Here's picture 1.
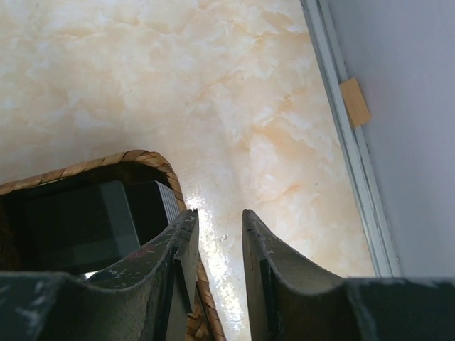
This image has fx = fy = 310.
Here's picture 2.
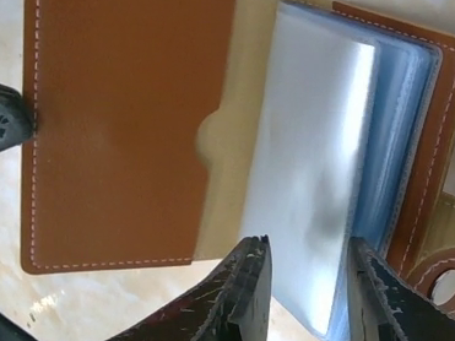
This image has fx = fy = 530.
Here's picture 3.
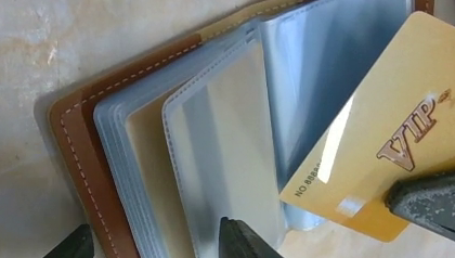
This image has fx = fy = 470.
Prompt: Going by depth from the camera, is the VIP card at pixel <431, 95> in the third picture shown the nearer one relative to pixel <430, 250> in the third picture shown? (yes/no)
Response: Yes.

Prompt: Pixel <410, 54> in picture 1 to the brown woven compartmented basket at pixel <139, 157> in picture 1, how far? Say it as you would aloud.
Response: Nine inches.

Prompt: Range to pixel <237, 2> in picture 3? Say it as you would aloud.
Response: Seven inches.

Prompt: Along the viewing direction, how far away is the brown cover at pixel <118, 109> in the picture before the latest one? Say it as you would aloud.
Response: Seven inches.

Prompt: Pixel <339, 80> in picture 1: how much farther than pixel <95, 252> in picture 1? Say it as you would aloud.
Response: Four inches.

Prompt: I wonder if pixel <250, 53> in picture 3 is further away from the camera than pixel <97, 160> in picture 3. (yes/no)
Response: Yes.

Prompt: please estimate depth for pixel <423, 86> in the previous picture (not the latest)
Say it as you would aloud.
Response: Five inches.

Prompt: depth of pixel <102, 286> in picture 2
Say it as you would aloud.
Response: Eleven inches.

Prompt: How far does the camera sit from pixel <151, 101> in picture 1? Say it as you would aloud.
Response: Nine inches.

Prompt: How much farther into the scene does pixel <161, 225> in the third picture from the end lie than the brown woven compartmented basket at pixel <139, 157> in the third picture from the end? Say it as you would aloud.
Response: Three inches.

